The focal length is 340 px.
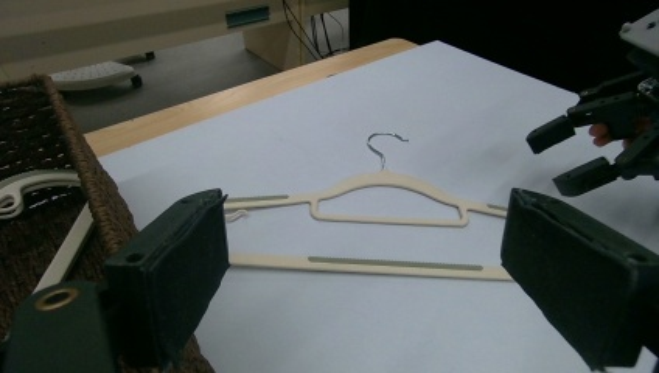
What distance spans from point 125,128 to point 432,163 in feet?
1.33

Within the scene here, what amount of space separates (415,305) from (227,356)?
143 mm

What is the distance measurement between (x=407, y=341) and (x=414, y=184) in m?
0.17

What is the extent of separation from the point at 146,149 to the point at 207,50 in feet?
6.38

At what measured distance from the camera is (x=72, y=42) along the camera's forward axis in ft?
3.73

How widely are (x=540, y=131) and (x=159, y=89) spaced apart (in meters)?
1.80

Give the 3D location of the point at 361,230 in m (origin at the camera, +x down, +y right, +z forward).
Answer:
(0.042, 0.029, 0.316)

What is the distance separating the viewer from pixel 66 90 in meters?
1.66

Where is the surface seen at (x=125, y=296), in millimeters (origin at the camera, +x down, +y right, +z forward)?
(21, -38, 63)

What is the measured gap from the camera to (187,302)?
75 millimetres

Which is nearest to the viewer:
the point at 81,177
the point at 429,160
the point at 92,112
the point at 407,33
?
the point at 81,177

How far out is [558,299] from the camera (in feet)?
0.25

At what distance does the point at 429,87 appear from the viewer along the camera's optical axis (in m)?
0.53

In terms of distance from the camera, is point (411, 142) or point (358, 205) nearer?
point (358, 205)

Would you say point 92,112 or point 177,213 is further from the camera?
point 92,112

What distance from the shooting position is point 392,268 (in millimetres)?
285

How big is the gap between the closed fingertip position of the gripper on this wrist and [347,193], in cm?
23.8

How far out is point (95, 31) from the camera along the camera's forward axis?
116.3 centimetres

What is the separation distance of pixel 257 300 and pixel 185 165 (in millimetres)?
191

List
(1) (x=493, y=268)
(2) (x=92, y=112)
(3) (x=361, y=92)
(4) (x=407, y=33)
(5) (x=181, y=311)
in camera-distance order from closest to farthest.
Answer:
1. (5) (x=181, y=311)
2. (1) (x=493, y=268)
3. (3) (x=361, y=92)
4. (4) (x=407, y=33)
5. (2) (x=92, y=112)

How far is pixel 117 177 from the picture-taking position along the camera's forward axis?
35.7cm

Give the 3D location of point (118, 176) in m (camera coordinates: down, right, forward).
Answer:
(-0.011, -0.226, 0.359)

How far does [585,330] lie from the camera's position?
69 millimetres

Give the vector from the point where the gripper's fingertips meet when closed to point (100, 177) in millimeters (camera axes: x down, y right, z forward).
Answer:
(-13, -154, 96)

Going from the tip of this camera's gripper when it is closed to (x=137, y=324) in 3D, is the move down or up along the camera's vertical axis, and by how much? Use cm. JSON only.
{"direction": "down", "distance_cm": 1.9}

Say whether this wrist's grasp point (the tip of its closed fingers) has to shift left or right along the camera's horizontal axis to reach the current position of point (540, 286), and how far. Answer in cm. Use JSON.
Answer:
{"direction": "right", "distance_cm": 4.1}

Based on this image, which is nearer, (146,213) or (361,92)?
(146,213)
